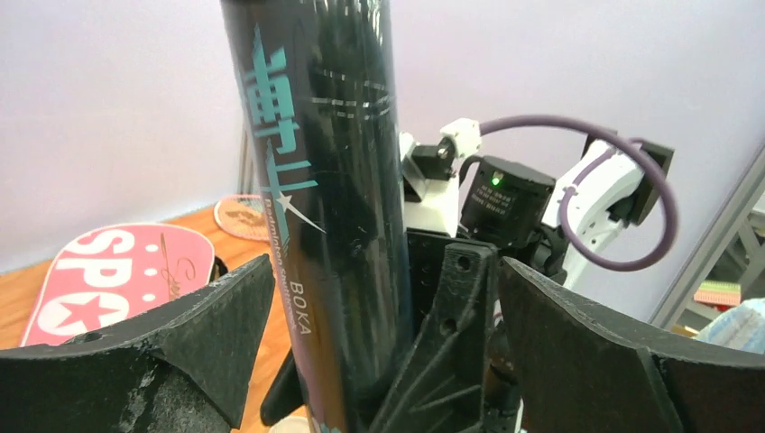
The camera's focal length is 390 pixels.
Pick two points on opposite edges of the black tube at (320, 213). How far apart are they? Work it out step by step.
Real span ≈ 5.7 cm
Edges: (267, 218), (401, 207)
Apparent span = √((401 − 267)² + (218 − 207)²) = 134 px
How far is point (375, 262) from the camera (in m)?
0.166
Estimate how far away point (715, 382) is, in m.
0.052
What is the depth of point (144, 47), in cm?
69.7
